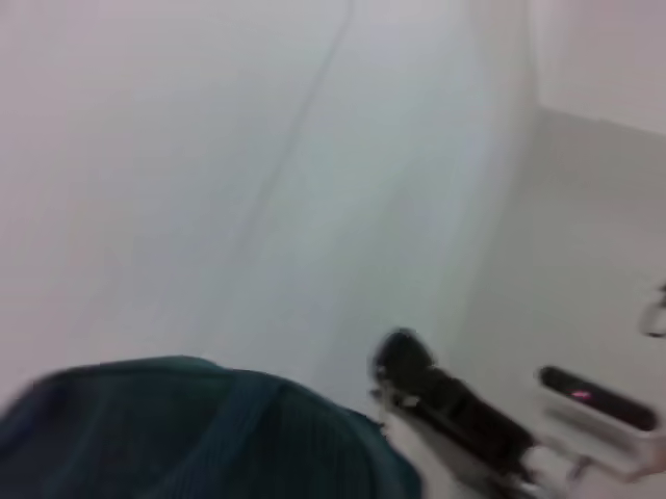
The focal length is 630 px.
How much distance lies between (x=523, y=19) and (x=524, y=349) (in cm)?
77.8

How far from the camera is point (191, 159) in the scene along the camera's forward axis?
63.5cm

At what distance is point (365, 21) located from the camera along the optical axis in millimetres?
838

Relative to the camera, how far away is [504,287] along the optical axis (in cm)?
164.4

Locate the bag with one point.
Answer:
[209,430]

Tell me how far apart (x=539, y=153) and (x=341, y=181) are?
1.009 m

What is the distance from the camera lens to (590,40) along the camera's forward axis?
5.278ft

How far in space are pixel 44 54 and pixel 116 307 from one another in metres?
0.240

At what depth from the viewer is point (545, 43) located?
1641 millimetres

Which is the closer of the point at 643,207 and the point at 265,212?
the point at 265,212

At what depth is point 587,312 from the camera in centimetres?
157.8

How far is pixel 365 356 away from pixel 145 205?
27.22 inches

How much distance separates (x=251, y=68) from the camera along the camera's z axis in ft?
2.199

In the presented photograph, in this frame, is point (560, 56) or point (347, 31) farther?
point (560, 56)

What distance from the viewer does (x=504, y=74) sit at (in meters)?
1.417

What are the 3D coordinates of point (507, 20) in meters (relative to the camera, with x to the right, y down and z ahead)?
(0.374, -0.482, 1.326)

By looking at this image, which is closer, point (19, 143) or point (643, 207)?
point (19, 143)

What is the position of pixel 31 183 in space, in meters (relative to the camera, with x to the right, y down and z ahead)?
(-0.225, -0.053, 0.489)
